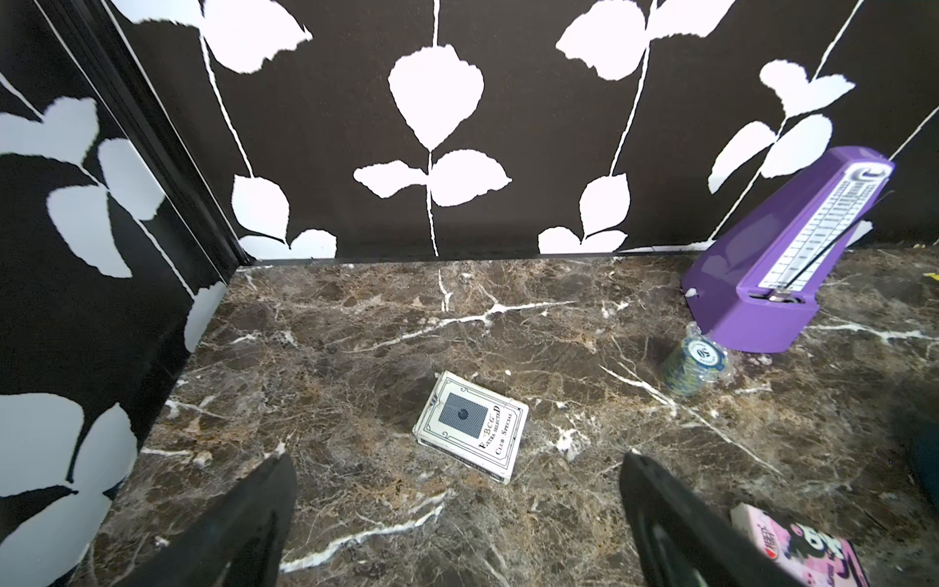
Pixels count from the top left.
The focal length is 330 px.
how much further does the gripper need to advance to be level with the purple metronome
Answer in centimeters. 25.2
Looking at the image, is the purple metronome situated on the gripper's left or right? right
